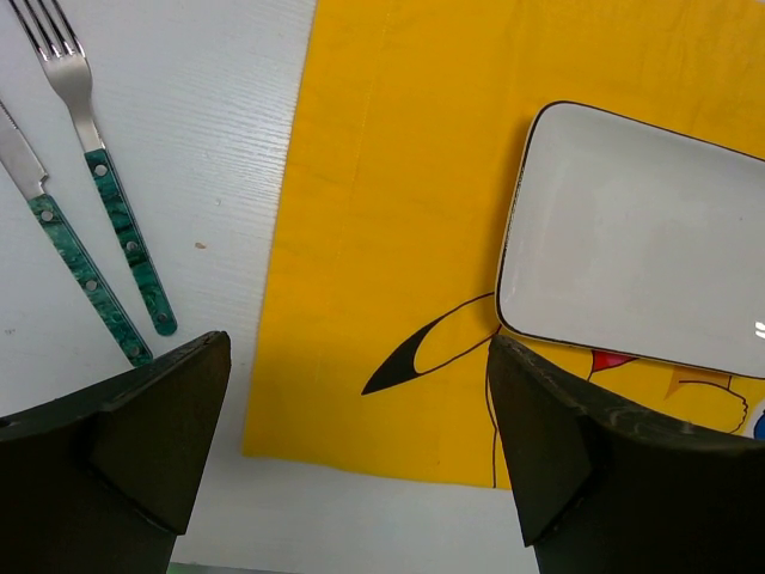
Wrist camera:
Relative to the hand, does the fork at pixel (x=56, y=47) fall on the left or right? left
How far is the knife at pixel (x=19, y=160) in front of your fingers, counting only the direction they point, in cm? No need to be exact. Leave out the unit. 14
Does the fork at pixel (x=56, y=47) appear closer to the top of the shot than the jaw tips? yes
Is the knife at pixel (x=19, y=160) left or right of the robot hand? left
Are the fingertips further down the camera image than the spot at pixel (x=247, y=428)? no
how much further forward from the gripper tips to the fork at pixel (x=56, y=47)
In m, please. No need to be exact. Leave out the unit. 0.19
